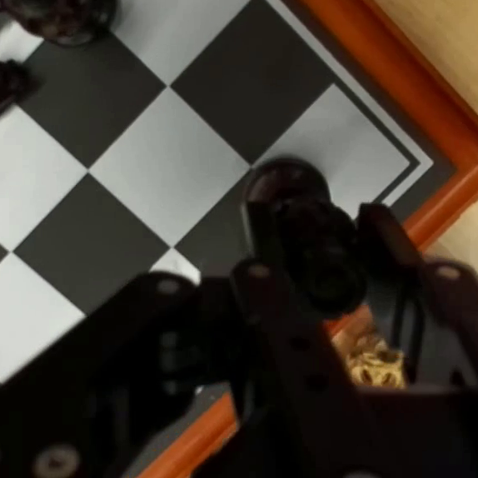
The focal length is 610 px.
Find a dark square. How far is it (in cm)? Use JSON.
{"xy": [92, 246], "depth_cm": 21.7}
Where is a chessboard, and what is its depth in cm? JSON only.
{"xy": [85, 196], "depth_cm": 21.3}
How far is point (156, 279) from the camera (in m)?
0.119
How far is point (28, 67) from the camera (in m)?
0.204
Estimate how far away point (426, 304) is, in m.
0.120
